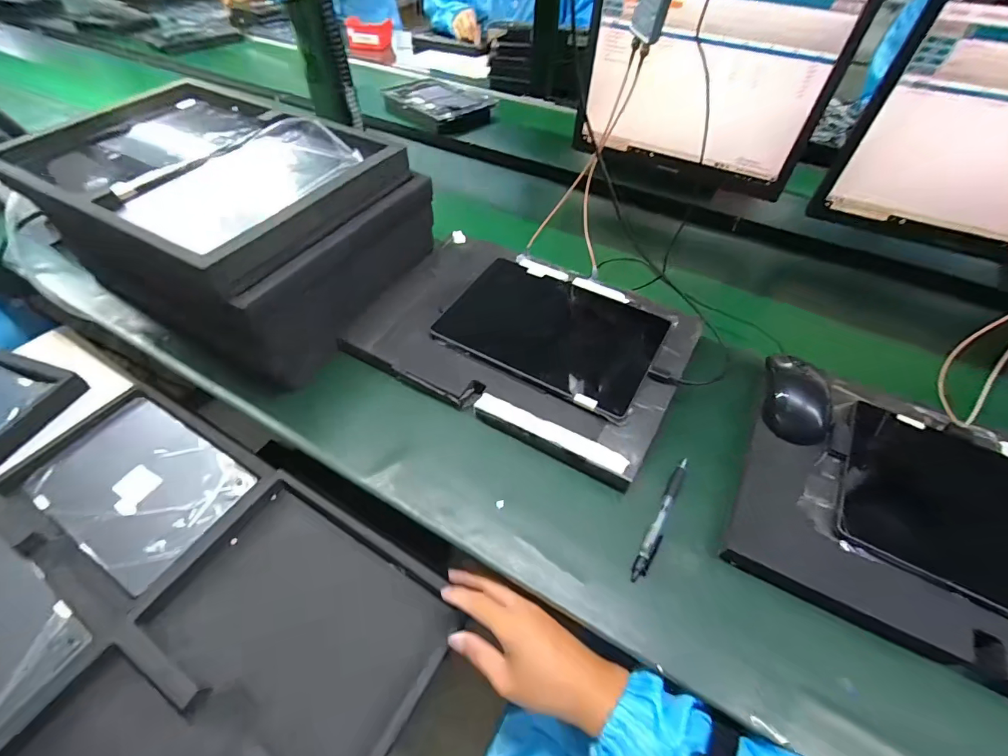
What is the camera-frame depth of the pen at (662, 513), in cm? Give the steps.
Edge pixels: (686, 458), (634, 582)
Actual span across the line of sight ≈ 13.2 cm
Apparent span = √((686 − 634)² + (582 − 458)²) = 134 px
Focal length ≈ 440 px
Depth = focal length × actual span / apparent span = 440 × 13.2 / 134 = 43.3 cm
